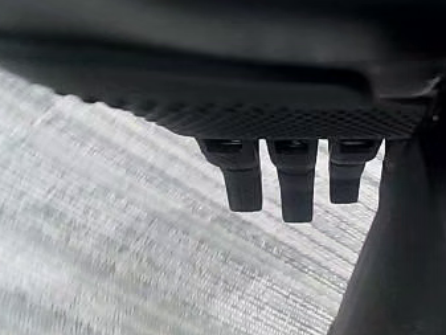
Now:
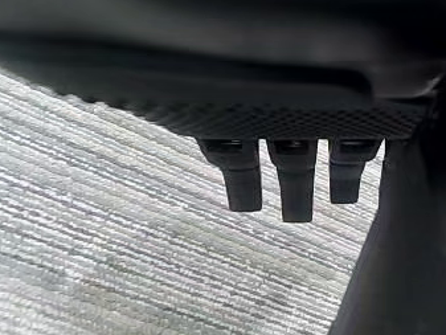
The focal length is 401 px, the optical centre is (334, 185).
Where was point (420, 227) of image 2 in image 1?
on the gripper
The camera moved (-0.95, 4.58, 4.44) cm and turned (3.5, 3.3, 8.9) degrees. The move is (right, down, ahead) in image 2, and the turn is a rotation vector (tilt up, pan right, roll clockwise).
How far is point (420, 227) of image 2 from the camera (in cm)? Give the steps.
Match in image 1: it moves with the camera, so can't triangulate
Depth ≈ 6.5 cm
